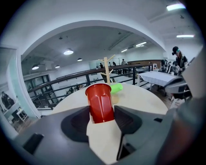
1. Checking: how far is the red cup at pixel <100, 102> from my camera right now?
0.092 metres.
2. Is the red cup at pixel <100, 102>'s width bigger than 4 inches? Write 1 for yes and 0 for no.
0
